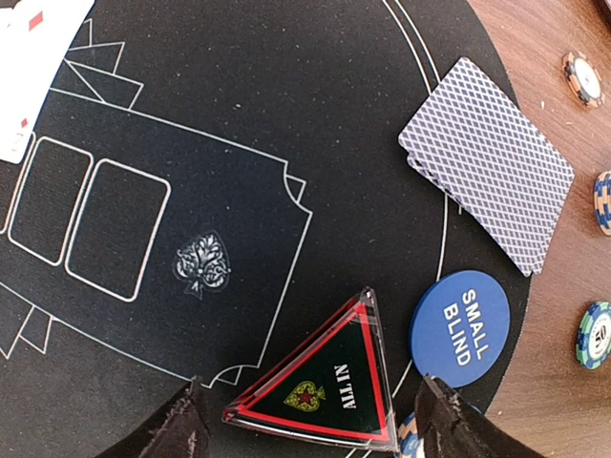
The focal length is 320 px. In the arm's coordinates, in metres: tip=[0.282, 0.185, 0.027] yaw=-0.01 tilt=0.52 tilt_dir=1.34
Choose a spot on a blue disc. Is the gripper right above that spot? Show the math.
Blue disc: pixel (459, 331)
Spot straight below the gripper: (310, 385)
Error right in the image ≈ 0.059 m
Error up in the image ≈ 0.014 m
Image right, in the arm's axes = (cos(yaw), sin(yaw)) = (cos(-0.01), sin(-0.01)) = (1.000, -0.010)
Image up, in the arm's axes = (-sin(yaw), cos(yaw)) = (0.010, 1.000)
Move = error right * image right + error up * image up = 0.059 * (1.000, -0.010) + 0.014 * (0.010, 1.000) = (0.059, 0.013) m
New position = tip + move = (0.282, 0.185) + (0.059, 0.013) = (0.341, 0.198) m
Length of the move = sqrt(0.059^2 + 0.013^2) = 0.060 m
Lined up (within 0.02 m)? 0.060 >= 0.02, so no
